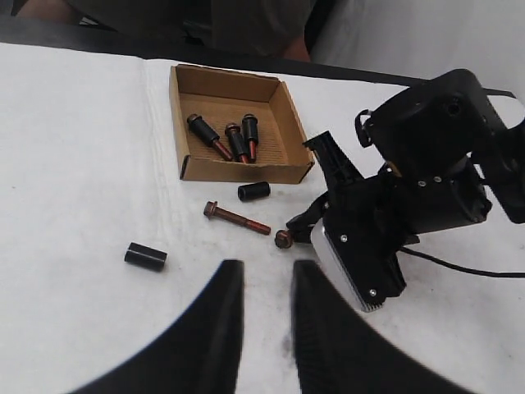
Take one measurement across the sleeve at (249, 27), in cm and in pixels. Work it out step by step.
Actual size ≈ 24.3 cm
Endpoints: (212, 27), (303, 27)
Size in the image = 303 - 212 = 91 px
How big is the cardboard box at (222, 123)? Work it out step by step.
Actual size ≈ 15.6 cm
Endpoints: (173, 122), (301, 126)
Size in the image = √((301 - 173)² + (126 - 122)²) = 128 px
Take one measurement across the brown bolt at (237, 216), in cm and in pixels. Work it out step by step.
Actual size ≈ 7.0 cm
Endpoints: (205, 207), (268, 226)
Size in the image = √((268 - 205)² + (226 - 207)²) = 66 px
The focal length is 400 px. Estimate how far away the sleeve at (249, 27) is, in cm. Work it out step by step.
Depth = focal length · actual size / size in the image = 400 · 24.3 / 91 = 106.8 cm
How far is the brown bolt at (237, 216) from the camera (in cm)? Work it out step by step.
Depth = focal length · actual size / size in the image = 400 · 7.0 / 66 = 42.4 cm
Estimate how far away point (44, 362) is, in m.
0.29
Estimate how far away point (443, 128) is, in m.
0.26
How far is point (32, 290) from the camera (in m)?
0.32
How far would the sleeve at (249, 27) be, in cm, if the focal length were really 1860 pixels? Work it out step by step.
Depth = focal length · actual size / size in the image = 1860 · 24.3 / 91 = 496.7 cm
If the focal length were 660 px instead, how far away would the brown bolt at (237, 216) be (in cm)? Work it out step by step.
Depth = focal length · actual size / size in the image = 660 · 7.0 / 66 = 70.0 cm
